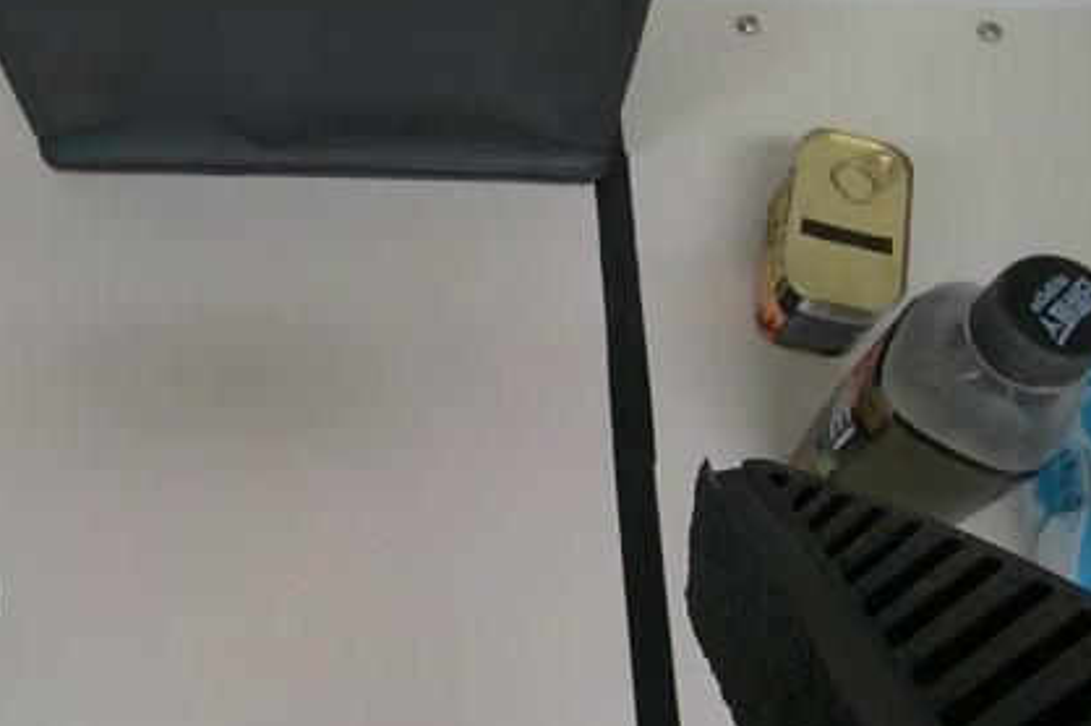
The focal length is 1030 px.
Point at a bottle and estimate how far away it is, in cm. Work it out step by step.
Pixel: (953, 408)
Edge pixels: (892, 330), (1056, 451)
Apparent span = √((1056 - 892)² + (451 - 330)²) = 204 px
Physical span ≈ 6.7 cm
Depth = focal length · physical span / apparent span = 1030 · 6.7 / 204 = 33.8 cm
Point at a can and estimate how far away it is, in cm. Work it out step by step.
Pixel: (839, 218)
Edge pixels: (824, 353), (850, 133)
Apparent span = √((850 - 824)² + (353 - 133)²) = 222 px
Physical span ≈ 11.0 cm
Depth = focal length · physical span / apparent span = 1030 · 11.0 / 222 = 51.0 cm
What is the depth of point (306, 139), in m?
0.527
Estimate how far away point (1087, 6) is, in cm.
60.7
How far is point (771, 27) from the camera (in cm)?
59.6
